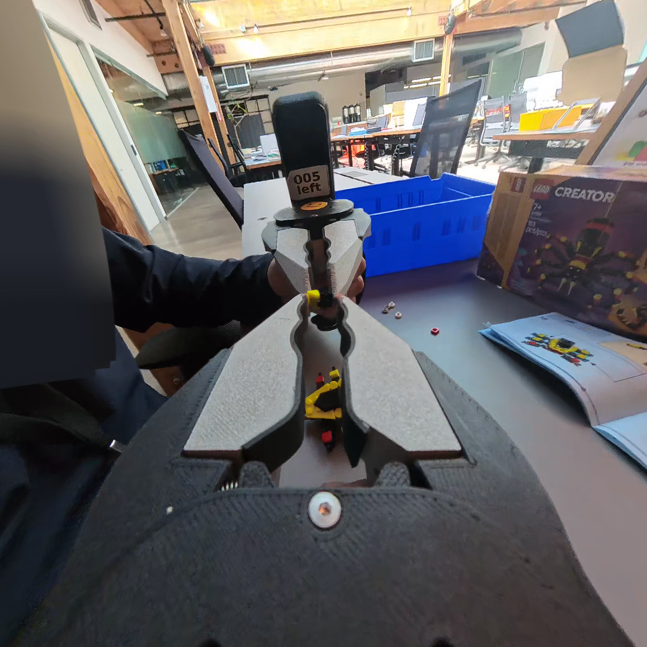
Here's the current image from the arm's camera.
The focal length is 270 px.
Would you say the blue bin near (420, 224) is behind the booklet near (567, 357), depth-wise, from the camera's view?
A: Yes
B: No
A: Yes

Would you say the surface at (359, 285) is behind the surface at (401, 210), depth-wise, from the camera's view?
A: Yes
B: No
B: No

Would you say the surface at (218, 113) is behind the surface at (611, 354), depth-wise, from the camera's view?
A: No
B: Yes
B: Yes

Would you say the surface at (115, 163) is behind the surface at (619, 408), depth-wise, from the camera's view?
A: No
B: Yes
B: Yes

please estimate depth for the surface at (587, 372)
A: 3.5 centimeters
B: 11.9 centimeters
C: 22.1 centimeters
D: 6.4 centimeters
C: 22.1 centimeters

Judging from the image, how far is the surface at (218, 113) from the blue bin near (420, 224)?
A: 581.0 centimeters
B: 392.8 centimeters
A: 581.0 centimeters

